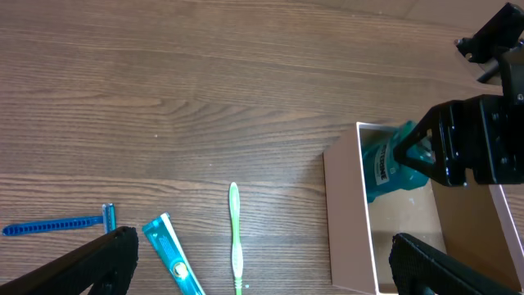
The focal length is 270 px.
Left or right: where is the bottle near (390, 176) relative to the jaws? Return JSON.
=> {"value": "right"}
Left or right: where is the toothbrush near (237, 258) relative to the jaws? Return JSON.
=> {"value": "left"}
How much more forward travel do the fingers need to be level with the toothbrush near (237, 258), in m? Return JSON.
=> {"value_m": 0.161}
